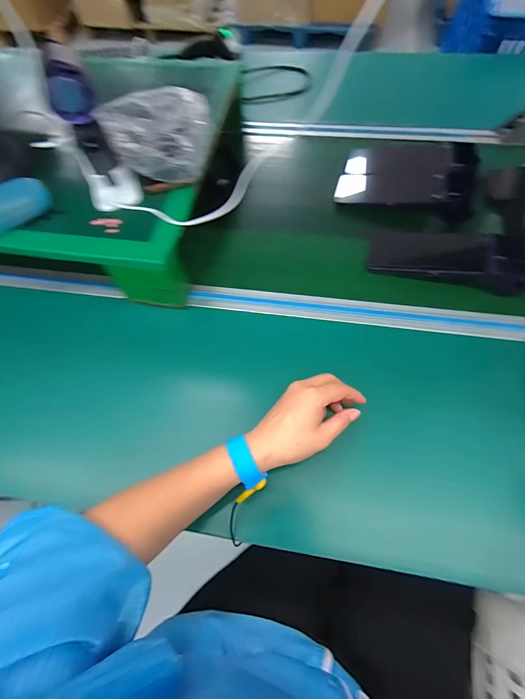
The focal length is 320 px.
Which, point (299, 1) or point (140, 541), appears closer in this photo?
point (140, 541)

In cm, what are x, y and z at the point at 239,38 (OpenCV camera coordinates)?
(-15.0, -202.5, 210.6)

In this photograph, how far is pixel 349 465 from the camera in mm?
572

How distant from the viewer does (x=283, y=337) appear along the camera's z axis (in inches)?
48.41

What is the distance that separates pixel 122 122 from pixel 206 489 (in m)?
0.514

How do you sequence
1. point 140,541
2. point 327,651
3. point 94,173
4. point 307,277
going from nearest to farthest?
point 140,541 < point 327,651 < point 94,173 < point 307,277

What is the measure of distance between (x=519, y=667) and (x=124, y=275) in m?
0.653

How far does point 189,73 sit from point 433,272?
0.598 metres

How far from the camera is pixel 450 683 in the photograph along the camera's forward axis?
1.336 feet

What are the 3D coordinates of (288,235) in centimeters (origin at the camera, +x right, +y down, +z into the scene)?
(6.4, -27.7, 78.4)

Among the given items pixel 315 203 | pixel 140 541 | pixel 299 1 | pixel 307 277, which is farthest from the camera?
pixel 299 1

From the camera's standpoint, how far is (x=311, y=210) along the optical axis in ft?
2.487

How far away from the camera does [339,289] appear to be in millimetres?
827

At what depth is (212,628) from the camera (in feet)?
1.271

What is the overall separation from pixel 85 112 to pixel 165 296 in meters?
0.231

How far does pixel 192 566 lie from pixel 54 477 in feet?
2.000

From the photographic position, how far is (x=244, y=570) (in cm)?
48.5

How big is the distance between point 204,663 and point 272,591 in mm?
147

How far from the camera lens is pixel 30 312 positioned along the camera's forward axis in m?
0.839

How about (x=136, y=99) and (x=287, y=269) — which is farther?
(x=287, y=269)

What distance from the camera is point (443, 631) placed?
430 mm

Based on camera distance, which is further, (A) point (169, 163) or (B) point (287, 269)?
(B) point (287, 269)

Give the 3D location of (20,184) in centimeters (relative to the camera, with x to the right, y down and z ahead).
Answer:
(-33.1, -22.6, 44.3)
